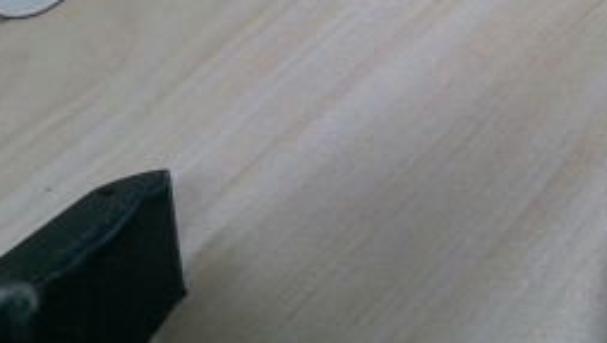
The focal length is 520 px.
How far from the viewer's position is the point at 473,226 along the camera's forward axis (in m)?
0.097

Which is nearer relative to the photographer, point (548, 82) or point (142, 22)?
point (548, 82)

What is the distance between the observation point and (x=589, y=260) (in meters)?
0.091

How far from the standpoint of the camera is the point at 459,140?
0.343 ft

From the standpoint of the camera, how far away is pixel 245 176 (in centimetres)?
10.8

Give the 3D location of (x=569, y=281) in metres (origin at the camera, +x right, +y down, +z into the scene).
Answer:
(0.048, 0.020, 0.089)

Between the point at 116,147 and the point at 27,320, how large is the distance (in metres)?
0.062

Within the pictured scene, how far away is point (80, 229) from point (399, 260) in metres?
0.053

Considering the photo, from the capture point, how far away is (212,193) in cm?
10.7

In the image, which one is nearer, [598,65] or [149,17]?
[598,65]

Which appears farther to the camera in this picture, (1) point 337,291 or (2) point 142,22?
(2) point 142,22

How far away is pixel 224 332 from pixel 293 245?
0.019 meters

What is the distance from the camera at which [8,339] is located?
0.056 m

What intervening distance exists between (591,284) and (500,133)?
34 millimetres

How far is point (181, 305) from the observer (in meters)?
0.098

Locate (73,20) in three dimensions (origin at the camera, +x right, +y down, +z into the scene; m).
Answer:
(-0.054, -0.036, 0.132)

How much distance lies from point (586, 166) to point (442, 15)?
4.8 cm

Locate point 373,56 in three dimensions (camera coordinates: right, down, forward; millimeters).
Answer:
(16, -26, 117)

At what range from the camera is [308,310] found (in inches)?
3.73

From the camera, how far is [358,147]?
0.107m
